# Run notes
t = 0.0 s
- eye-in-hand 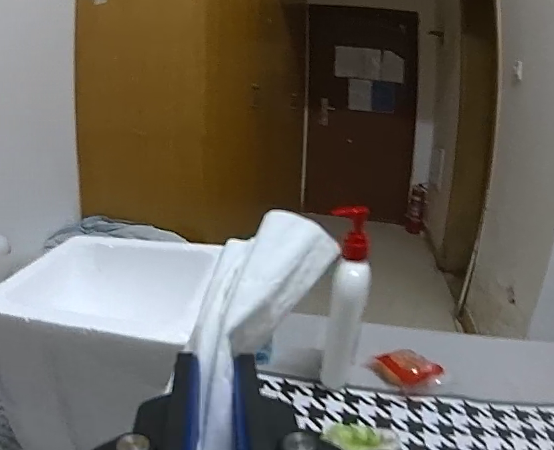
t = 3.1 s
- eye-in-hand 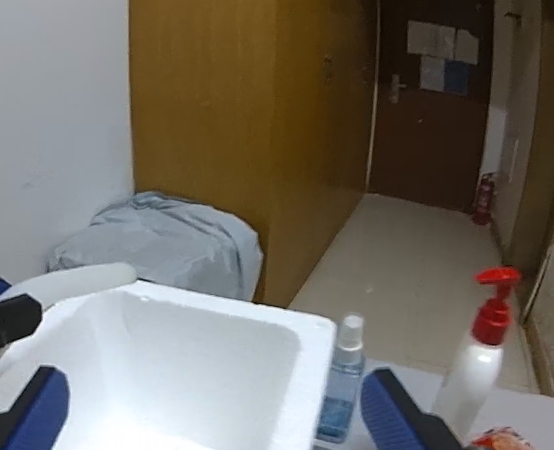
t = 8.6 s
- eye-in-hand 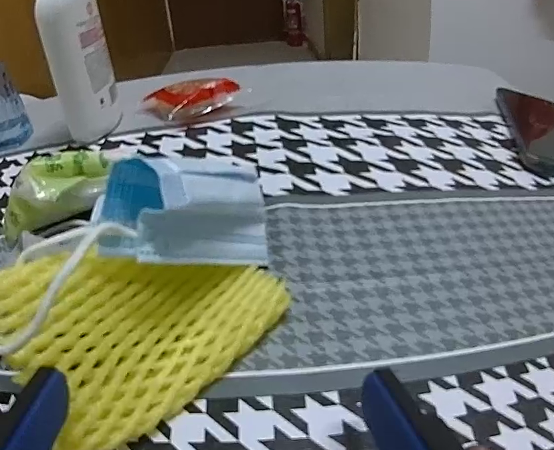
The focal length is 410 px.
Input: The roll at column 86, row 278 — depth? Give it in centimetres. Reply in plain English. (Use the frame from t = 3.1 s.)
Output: It's roughly 18.1 cm from the lens.
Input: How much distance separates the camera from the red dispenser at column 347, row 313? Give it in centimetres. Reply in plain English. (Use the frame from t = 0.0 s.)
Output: Maybe 40.5 cm.
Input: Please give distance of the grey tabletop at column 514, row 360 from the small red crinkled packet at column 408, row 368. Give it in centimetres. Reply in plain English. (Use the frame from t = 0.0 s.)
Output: I get 19.3 cm.
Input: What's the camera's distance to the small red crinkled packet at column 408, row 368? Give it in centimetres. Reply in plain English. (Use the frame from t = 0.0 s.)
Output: Estimated at 43.9 cm.
